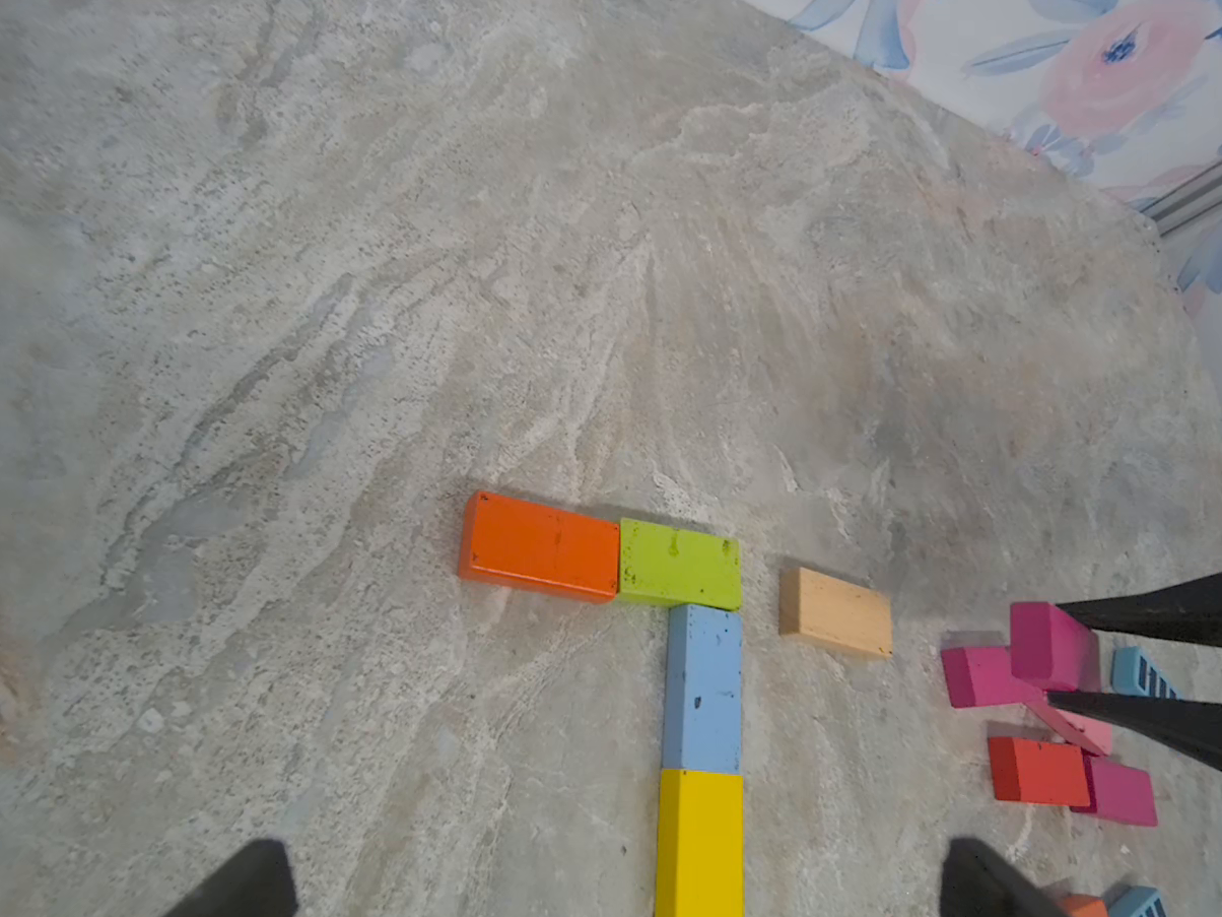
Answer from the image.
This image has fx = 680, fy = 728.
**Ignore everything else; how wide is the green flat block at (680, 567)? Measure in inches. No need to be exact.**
~1 inch

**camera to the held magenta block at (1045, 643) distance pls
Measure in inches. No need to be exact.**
~11 inches

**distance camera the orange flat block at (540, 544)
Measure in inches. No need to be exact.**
~10 inches

